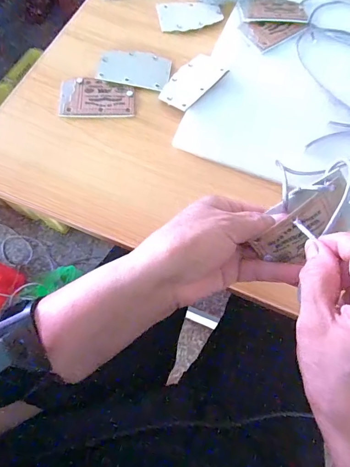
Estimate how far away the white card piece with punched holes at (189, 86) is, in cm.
39.1
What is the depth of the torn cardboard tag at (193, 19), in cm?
44.5
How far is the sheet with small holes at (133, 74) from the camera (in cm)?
40.3
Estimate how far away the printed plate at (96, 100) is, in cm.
38.7
